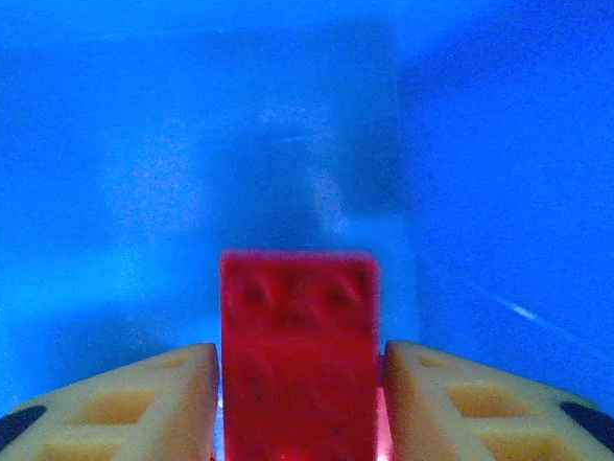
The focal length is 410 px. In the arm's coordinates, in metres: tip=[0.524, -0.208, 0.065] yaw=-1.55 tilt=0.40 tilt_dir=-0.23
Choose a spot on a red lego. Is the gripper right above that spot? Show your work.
Red lego: pixel (300, 362)
Going straight down, the gripper lands at: (299, 365)
Error right in the picture ~ -0.001 m
Error up in the picture ~ 0.006 m
Picture right, in the arm's axes = (cos(yaw), sin(yaw)) = (cos(-1.55), sin(-1.55)) = (0.021, -1.000)
Picture up, in the arm's axes = (-sin(yaw), cos(yaw)) = (1.000, 0.021)
Move = error right * picture right + error up * picture up = -0.001 * (0.021, -1.000) + 0.006 * (1.000, 0.021) = (0.006, 0.001) m
New position = tip + move = (0.524, -0.208) + (0.006, 0.001) = (0.530, -0.207) m
Length of the move = sqrt(0.006**2 + 0.001**2) = 0.006 m
Lined up (within 0.02 m)? 0.006 < 0.02, so yes
